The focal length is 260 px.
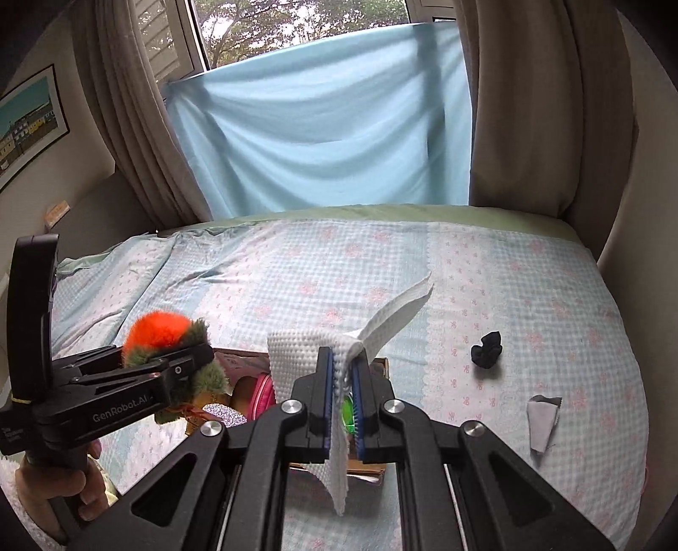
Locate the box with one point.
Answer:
[377,365]

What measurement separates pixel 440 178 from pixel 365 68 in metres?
0.497

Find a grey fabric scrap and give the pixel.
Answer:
[543, 424]

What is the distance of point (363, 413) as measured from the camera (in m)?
0.073

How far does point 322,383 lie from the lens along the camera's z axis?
3.66 inches

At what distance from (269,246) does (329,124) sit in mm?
507

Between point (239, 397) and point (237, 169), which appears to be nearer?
point (239, 397)

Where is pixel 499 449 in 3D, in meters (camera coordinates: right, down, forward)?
(0.043, 0.043, 0.050)

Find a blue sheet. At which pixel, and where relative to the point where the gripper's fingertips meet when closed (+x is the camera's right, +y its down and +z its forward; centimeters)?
(322, 127), offset (-6.4, -62.7, 69.2)

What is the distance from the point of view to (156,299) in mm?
710

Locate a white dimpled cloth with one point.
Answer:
[297,360]

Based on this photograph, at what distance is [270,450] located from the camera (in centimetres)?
5.5

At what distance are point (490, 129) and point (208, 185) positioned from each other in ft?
3.956

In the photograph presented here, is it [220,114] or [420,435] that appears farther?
[220,114]

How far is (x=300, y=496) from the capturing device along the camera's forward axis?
0.977 ft

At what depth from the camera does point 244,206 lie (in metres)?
1.173

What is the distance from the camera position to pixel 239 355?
1.350ft

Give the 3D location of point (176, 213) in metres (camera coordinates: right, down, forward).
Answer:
(-0.791, -0.364, 1.044)

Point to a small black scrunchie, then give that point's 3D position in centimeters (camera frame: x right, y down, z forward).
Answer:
(487, 343), at (24.7, 9.2, 37.6)

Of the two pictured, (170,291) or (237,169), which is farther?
(237,169)

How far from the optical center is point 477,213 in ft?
2.193

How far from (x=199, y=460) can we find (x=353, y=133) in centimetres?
98.2
